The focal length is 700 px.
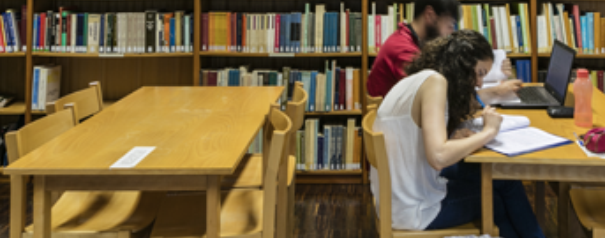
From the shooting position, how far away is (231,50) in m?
4.45

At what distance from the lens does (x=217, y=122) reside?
2629 millimetres

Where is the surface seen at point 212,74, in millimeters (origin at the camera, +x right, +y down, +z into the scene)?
(-556, -283, 4524)

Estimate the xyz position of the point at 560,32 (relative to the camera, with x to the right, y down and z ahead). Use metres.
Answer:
(1.61, -0.54, 4.16)

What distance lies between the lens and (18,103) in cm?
489

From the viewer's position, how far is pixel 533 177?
6.64 feet

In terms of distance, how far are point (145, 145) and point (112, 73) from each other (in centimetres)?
281

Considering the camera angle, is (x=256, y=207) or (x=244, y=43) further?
(x=244, y=43)

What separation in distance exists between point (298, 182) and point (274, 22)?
1.04 metres

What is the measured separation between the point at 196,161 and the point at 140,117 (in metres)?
0.82

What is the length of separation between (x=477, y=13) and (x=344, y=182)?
137 cm

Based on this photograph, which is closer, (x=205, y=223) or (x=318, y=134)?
(x=205, y=223)

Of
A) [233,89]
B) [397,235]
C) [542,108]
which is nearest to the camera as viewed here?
[397,235]

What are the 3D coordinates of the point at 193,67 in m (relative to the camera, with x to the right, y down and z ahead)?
(-0.71, -0.34, 4.77)

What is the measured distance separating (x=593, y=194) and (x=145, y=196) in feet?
5.26

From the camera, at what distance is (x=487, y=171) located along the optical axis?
2.05 meters

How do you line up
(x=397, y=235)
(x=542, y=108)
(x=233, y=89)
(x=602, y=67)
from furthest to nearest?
1. (x=602, y=67)
2. (x=233, y=89)
3. (x=542, y=108)
4. (x=397, y=235)

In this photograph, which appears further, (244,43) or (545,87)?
(244,43)

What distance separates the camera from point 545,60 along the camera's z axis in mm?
4343

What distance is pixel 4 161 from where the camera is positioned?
15.9ft

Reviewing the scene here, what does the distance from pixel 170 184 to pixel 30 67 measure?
2.98 m

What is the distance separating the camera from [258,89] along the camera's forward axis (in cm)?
363

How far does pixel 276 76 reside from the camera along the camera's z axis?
4.45 m
